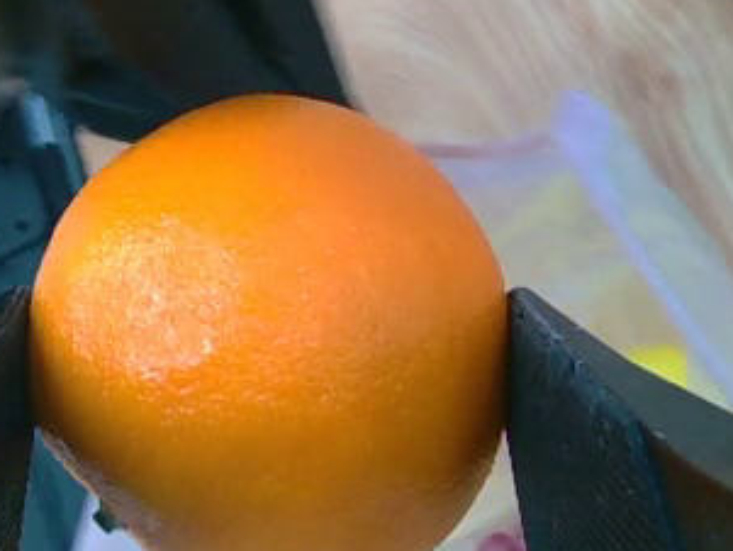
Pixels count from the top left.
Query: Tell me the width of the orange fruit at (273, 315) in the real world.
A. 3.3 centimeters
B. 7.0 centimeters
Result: B.
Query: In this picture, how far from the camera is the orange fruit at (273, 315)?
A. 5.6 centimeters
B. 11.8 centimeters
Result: B.
